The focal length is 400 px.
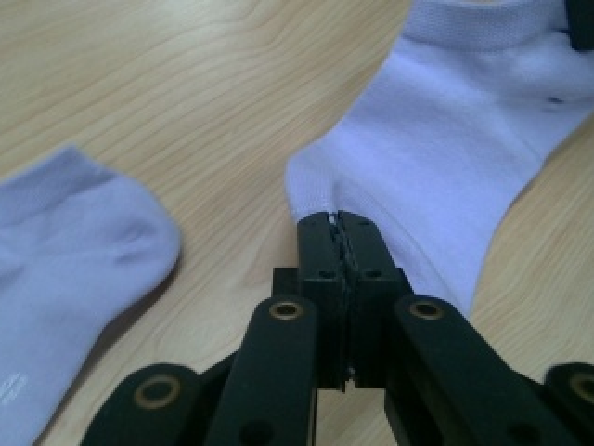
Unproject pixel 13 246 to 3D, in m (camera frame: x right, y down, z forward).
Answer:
(-0.109, 0.009, 0.153)

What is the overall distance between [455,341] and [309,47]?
0.197 metres

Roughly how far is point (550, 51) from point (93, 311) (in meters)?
0.204

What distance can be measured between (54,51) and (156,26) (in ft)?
0.178

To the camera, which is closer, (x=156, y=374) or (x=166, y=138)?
(x=156, y=374)

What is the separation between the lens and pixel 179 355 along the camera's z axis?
0.146m

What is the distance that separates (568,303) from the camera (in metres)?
0.165

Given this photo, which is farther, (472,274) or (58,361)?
(472,274)

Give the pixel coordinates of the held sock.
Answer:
(457, 140)

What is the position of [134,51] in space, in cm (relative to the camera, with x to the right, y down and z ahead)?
(-8.6, -9.1, 21.2)

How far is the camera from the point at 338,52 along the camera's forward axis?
0.727ft

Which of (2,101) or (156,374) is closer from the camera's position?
(156,374)

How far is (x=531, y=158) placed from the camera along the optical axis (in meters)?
0.188

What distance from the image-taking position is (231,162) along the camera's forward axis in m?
0.184

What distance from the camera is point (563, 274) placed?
6.72 inches

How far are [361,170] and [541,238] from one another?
8.5 cm

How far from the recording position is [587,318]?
16.2cm

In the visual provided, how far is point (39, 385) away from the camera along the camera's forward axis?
0.440 ft
